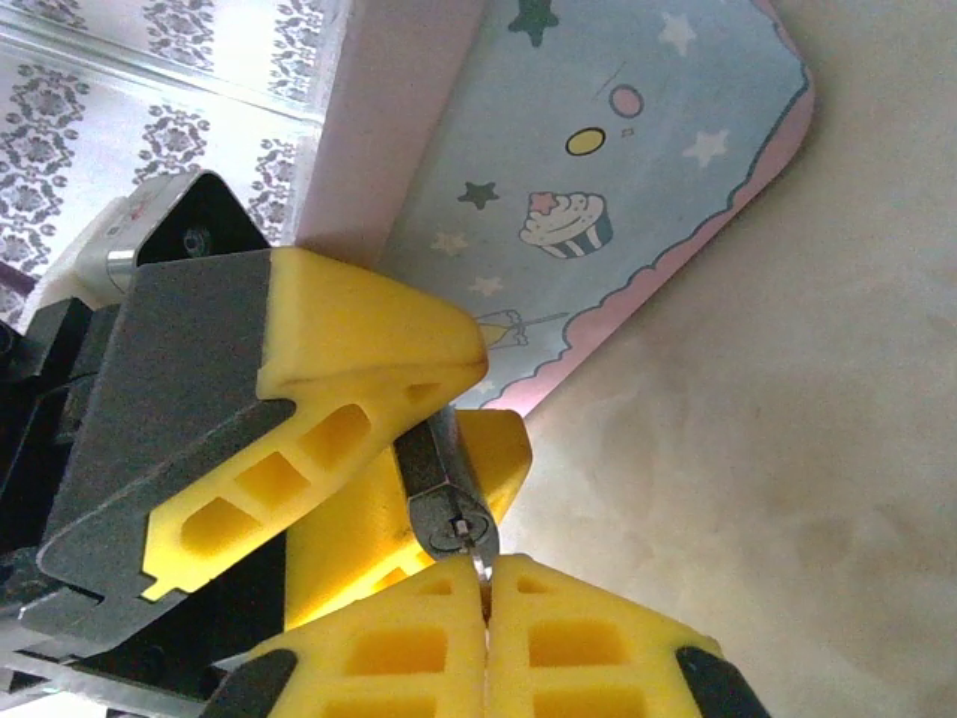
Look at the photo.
<question>I'm trying to figure out which is farther from the gripper's fingertips, the pale blue tin at (x=628, y=165) or the padlock. Which is it?
a. the pale blue tin
b. the padlock</question>
<answer>a. the pale blue tin</answer>
<question>To get to the key, must the pale blue tin at (x=628, y=165) move right or left in the picture?
a. right
b. left</question>
<answer>b. left</answer>
<question>If the robot picked up the pale blue tin at (x=628, y=165) and carried it over to the key, would it move up or down in the image?
a. down
b. up</question>
<answer>a. down</answer>
